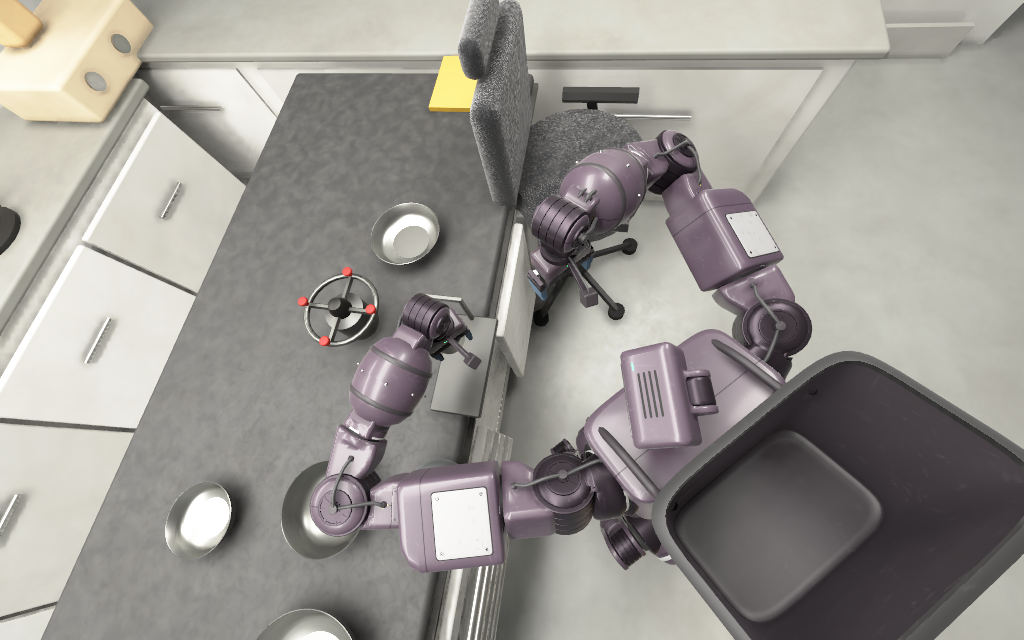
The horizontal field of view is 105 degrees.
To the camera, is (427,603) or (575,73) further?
(575,73)

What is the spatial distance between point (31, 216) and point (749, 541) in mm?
2557

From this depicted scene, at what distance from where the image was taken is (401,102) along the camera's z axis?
1.50 m

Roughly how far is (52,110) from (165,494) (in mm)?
1758

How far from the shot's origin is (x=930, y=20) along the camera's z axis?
2.20 meters

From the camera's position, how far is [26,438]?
150.3cm

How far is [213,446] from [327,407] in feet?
1.13

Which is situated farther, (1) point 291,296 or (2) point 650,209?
(2) point 650,209

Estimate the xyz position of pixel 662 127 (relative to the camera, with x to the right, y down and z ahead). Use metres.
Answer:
(0.650, -0.831, 1.706)

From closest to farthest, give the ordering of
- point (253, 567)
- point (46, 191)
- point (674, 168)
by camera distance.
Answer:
point (674, 168) → point (253, 567) → point (46, 191)

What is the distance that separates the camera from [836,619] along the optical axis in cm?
44.8

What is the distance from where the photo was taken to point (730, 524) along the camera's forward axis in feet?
2.02

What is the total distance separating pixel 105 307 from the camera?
5.596ft

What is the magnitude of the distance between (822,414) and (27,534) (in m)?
2.62

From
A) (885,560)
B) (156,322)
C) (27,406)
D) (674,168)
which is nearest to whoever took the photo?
(885,560)

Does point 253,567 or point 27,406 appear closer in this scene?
point 253,567

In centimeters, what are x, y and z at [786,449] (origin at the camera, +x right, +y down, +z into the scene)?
(45.0, 21.2, 64.7)

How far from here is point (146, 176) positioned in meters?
1.80

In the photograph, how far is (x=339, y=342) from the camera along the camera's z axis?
103.2 centimetres

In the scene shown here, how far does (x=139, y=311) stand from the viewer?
1.84 metres

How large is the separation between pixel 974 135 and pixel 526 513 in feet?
10.17

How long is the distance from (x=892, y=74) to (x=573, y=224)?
118.15 inches

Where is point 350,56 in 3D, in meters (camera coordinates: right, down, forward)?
(-0.652, -1.064, 1.595)
